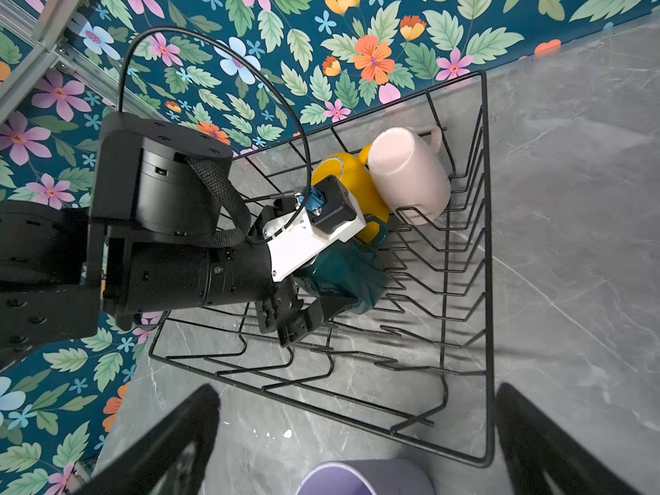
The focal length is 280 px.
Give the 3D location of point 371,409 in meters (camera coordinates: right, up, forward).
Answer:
(0.050, -0.178, 0.328)

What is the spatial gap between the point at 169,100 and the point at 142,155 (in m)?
0.665

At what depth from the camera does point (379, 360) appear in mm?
343

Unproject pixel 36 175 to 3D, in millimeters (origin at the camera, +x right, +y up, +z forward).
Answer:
(-598, 139, 621)

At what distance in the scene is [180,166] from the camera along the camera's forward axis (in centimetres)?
17.4

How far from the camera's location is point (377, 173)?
28.5 cm

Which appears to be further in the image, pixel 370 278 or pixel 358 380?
pixel 358 380

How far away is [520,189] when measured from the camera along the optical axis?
31.7 cm

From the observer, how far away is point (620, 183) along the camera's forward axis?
0.854 ft

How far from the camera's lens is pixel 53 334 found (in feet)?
0.563

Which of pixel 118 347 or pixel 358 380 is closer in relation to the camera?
pixel 358 380

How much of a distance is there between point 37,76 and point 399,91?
0.720 meters

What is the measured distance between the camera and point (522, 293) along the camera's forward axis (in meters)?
0.278

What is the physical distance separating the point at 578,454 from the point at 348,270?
241 mm

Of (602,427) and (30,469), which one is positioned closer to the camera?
(602,427)

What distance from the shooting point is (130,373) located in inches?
28.95

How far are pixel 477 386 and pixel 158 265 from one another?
0.300m

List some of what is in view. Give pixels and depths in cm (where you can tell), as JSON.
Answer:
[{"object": "dark green mug", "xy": [350, 274], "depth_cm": 30.0}, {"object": "yellow mug", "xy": [341, 171]}, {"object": "black wire dish rack", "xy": [487, 257]}, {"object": "lilac tumbler", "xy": [366, 475], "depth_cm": 19.5}, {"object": "cream cup", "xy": [410, 180], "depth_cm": 28.0}]
